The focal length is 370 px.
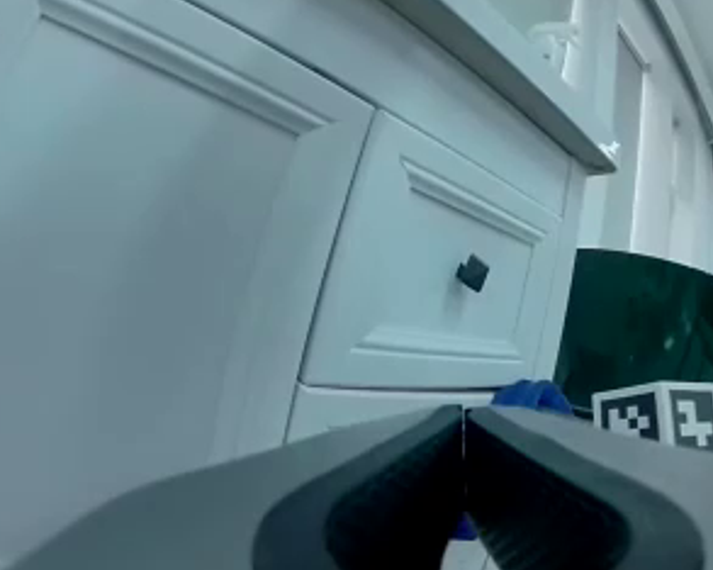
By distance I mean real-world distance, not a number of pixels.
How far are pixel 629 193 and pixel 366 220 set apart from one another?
219.6cm

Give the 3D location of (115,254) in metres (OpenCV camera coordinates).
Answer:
(-0.145, -0.014, 0.213)

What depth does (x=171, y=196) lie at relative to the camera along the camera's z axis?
0.733ft

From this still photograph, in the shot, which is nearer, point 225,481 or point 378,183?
point 225,481

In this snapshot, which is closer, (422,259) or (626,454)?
(626,454)

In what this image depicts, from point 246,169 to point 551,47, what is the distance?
51.0 cm

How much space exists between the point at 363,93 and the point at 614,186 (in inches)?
78.37

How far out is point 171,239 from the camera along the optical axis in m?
0.227

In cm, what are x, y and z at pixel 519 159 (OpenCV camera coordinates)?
(17.4, -13.7, 35.6)

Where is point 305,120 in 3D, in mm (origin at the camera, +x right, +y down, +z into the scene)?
(-40, -114, 249)

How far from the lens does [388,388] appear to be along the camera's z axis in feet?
1.011

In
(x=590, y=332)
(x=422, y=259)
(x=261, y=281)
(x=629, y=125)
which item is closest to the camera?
(x=261, y=281)

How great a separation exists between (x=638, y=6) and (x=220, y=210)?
8.598ft

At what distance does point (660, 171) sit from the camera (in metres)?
1.865

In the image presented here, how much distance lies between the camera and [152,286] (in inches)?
8.89

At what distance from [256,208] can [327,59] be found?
122 millimetres

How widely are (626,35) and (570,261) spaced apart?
2351mm

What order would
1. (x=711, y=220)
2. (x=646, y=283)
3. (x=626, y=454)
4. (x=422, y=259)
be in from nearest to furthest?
(x=626, y=454) → (x=422, y=259) → (x=646, y=283) → (x=711, y=220)

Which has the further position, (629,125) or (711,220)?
(711,220)

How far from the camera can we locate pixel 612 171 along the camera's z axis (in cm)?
41.5

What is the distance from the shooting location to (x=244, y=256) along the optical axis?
0.249 metres

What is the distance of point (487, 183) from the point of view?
1.093ft

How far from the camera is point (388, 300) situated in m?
0.301
